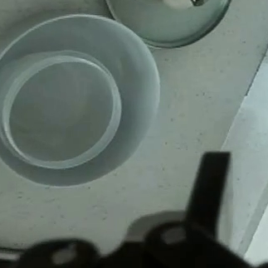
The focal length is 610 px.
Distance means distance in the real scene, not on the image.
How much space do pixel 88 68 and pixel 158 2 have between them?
126mm

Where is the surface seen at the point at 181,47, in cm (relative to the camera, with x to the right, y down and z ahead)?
(5.7, -10.5, 74.3)

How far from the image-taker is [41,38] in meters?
0.607

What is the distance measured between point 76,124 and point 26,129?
5.4 centimetres

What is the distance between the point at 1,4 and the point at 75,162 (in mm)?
170

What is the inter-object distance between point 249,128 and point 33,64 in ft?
1.036

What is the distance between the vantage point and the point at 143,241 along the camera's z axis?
0.117 metres

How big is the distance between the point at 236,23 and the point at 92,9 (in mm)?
195

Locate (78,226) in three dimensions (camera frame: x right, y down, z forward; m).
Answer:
(-0.062, 0.108, 0.760)

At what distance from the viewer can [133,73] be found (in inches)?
25.84

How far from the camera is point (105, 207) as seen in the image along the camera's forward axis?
2.524 ft

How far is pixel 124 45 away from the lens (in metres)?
0.638

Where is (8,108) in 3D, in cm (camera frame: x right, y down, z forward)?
(-11.0, -2.4, 59.9)

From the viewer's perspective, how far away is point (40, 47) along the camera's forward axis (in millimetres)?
611

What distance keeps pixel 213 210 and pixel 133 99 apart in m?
0.541

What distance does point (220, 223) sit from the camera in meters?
0.131

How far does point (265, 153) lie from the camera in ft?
2.509

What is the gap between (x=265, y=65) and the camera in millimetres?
797
